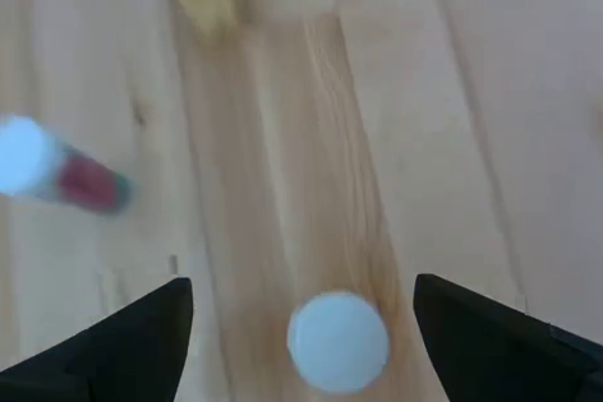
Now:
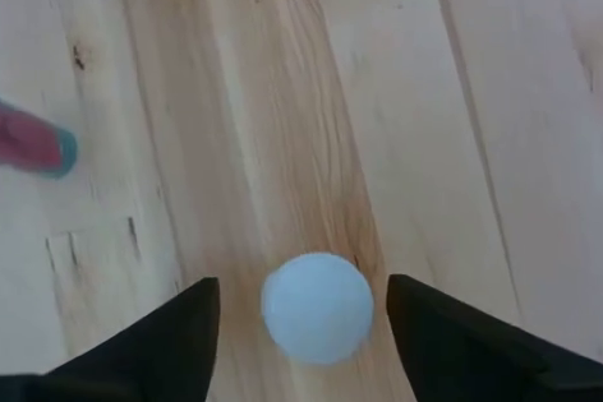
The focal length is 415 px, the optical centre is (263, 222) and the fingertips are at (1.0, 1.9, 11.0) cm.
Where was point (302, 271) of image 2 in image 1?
[324, 305]
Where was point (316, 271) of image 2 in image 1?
[336, 306]
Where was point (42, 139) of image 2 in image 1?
[104, 185]
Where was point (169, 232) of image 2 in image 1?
[207, 271]
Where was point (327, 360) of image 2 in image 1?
[346, 389]
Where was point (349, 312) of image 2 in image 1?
[367, 346]
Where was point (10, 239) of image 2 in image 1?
[67, 270]
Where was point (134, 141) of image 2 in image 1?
[182, 188]
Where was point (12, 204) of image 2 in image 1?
[71, 239]
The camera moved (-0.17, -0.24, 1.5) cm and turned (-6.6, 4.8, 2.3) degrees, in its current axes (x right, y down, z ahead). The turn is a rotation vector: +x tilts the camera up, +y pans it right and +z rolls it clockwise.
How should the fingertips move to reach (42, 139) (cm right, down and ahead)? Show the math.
In image 1: (104, 185)
Lens distortion: small
Corrected for the turn = (104, 185) rotated by (6.6, -4.8, -2.3) degrees = (57, 141)
Parallax in x = 57 - 42 = 15 px
Pixels from centre = 57 - 263 = -206 px
Depth = (focal length × move right - pixels from centre × move ahead) / parallax = (415 × (-0.17) - (-206) × 1.5) / 15 = (-70.55 - (-309)) / 15 = 238.45 / 15 = 15.9 cm
Right of the camera = (x - centre x) × depth / focal length = (42 - 263) × 15.9 / 415 = -8.5 cm
Down from the camera = (y - centre y) × depth / focal length = (139 - 222) × 15.9 / 415 = -3.2 cm
Offset = (right, down, depth) - fingertips = (-8.5, -3.2, 15.9) - (1.0, 1.9, 11.0) = (-9.5, -5.1, 4.9) cm
Between the fingers? no
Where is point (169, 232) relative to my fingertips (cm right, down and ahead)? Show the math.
In image 1: (207, 271)
Lens distortion: small
Corrected for the turn = (207, 271) rotated by (6.6, -4.8, -2.3) degrees = (173, 226)
Parallax in y = 226 - 232 = -6 px, too small to triangulate
Depth ≈ 16.3 cm
Right of the camera = (x - centre x) × depth / focal length = (169 - 263) × 16.3 / 415 = -3.7 cm
Down from the camera = (y - centre y) × depth / focal length = (232 - 222) × 16.3 / 415 = 0.4 cm
Offset = (right, down, depth) - fingertips = (-3.7, 0.4, 16.3) - (1.0, 1.9, 11.0) = (-4.7, -1.5, 5.3) cm
Between the fingers? no
